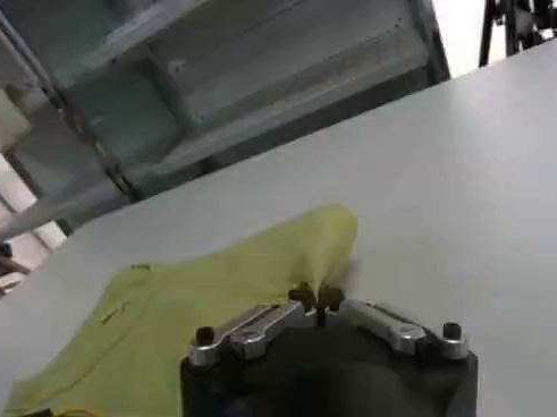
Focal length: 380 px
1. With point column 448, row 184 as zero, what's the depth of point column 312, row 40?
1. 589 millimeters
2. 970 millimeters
2
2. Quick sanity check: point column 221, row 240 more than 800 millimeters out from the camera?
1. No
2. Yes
1
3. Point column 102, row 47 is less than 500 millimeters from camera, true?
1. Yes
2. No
2
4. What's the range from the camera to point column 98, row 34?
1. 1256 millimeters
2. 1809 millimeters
1
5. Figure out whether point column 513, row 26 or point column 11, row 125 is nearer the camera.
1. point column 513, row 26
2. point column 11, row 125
1
